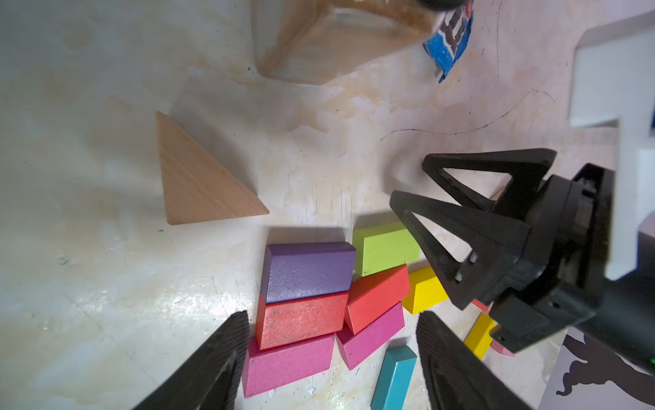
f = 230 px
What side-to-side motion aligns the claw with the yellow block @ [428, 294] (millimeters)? 93 millimeters right.
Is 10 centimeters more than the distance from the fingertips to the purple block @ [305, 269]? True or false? True.
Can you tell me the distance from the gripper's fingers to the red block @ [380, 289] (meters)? 0.097 meters.
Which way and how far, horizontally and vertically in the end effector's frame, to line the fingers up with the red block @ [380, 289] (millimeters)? 41 millimeters right and 55 millimeters down.
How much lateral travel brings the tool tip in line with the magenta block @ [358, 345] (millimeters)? 23 millimeters right.
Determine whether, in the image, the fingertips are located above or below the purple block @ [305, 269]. Below.
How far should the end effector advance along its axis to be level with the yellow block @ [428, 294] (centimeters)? 9.0 centimeters.
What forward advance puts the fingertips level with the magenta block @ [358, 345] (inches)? 2.0 inches.
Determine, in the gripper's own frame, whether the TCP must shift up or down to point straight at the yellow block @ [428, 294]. Down.
